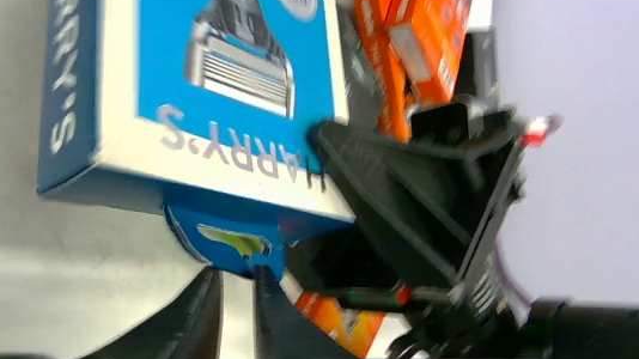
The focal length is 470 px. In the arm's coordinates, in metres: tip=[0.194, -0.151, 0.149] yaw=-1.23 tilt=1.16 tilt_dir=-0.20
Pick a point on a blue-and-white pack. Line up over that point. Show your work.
Blue-and-white pack: at (193, 62)
Where the gripper would land: (44, 251)
Offset right in the image ≈ -0.017 m, after correcting for the viewing angle (in raw pixels, the point is right of the landing spot)
Offset up in the image ≈ 0.063 m
Image right, in the arm's axes = (cos(yaw), sin(yaw)) = (cos(-1.23), sin(-1.23)) = (0.334, -0.942)
Image up, in the arm's axes = (-sin(yaw), cos(yaw)) = (0.942, 0.334)
Move = offset right × image right + offset up × image up = -0.017 × (0.334, -0.942) + 0.063 × (0.942, 0.334) = (0.054, 0.037) m
Target = tip + move = (0.194, -0.151) + (0.054, 0.037) = (0.248, -0.114) m
Distance to move = √(0.054² + 0.037²) = 0.065 m
Lined up before the move (within 0.02 m)? 0.065 ≥ 0.02, so no
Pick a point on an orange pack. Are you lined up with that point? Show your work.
Orange pack: at (427, 19)
Where the gripper would land: (44, 251)
Offset right in the image ≈ 0.270 m
Offset up in the image ≈ 0.186 m
Image right, in the arm's axes = (cos(yaw), sin(yaw)) = (cos(-1.23), sin(-1.23)) = (0.334, -0.942)
Image up, in the arm's axes = (-sin(yaw), cos(yaw)) = (0.942, 0.334)
Move = offset right × image right + offset up × image up = 0.270 × (0.334, -0.942) + 0.186 × (0.942, 0.334) = (0.265, -0.192) m
Target = tip + move = (0.194, -0.151) + (0.265, -0.192) = (0.459, -0.343) m
Distance to move = √(0.265² + (-0.192)²) = 0.327 m
Lined up (within 0.02 m)? 0.327 ≥ 0.02, so no
